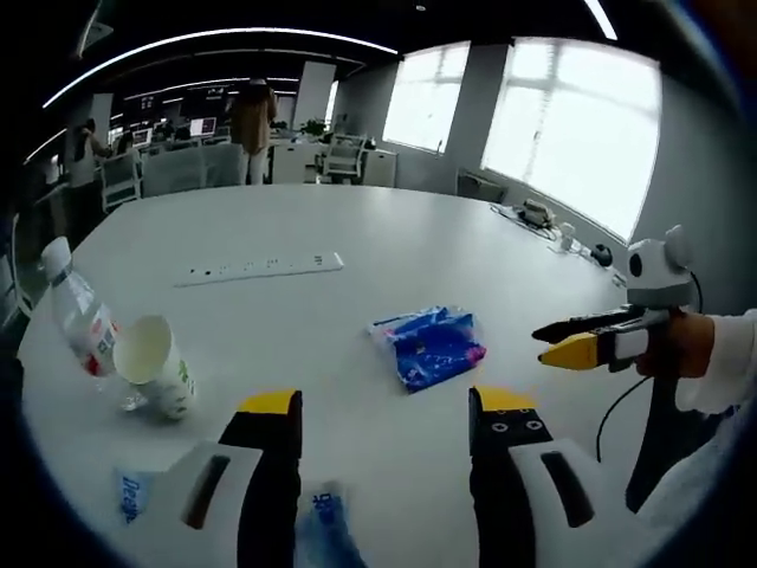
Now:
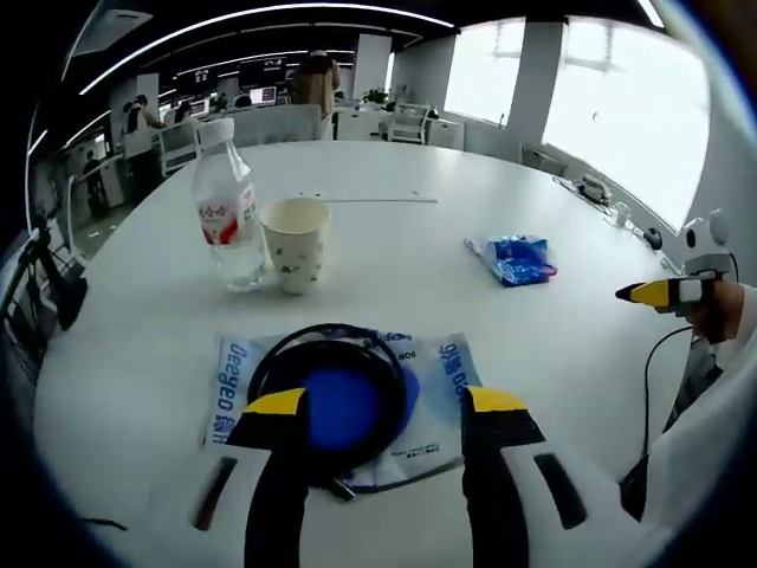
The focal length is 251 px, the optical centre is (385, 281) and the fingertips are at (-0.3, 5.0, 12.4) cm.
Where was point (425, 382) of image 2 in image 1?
[302, 529]
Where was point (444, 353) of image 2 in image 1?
[318, 502]
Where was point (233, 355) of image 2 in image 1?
[127, 489]
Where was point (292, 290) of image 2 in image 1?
[169, 415]
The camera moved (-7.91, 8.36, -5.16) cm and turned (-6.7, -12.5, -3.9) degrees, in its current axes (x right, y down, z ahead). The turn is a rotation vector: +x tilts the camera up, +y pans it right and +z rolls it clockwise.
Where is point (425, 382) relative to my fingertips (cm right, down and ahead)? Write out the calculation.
In image 1: (302, 529)
Lens distortion: too large to triangulate
Estimated depth ≈ 18.6 cm
Right of the camera ≈ 3.1 cm
Down from the camera ≈ 8.1 cm
From the fingertips = (right, down, depth) − fingertips = (3.1, 8.1, 18.6) − (-0.3, 5.0, 12.4) = (3.4, 3.1, 6.2) cm
Between the fingers? no
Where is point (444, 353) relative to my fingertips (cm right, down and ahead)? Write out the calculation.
In image 1: (318, 502)
Lens distortion: too large to triangulate
Estimated depth ≈ 20.6 cm
Right of the camera ≈ 5.0 cm
Down from the camera ≈ 6.2 cm
From the fingertips = (right, down, depth) − fingertips = (5.0, 6.2, 20.6) − (-0.3, 5.0, 12.4) = (5.3, 1.2, 8.2) cm
Between the fingers? no
